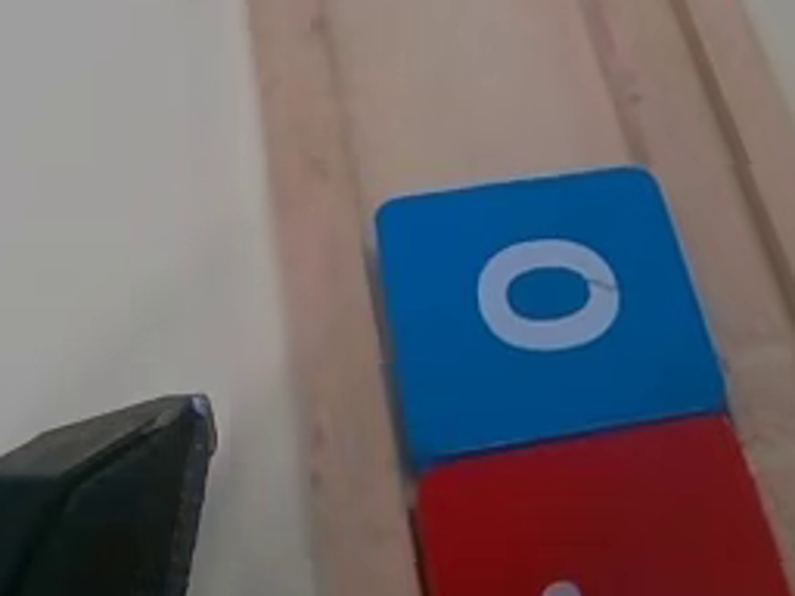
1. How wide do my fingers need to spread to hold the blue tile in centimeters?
3.2 centimeters.
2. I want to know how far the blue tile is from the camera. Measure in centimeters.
12.9 centimeters.
